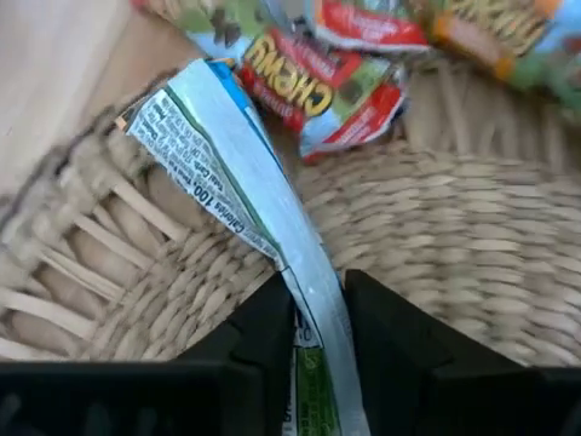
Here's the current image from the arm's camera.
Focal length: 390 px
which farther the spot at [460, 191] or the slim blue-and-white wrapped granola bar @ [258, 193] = spot at [460, 191]
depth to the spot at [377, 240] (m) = 0.12
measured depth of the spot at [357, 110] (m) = 0.12
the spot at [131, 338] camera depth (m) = 0.12
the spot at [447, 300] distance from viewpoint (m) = 0.12
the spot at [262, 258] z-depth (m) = 0.13
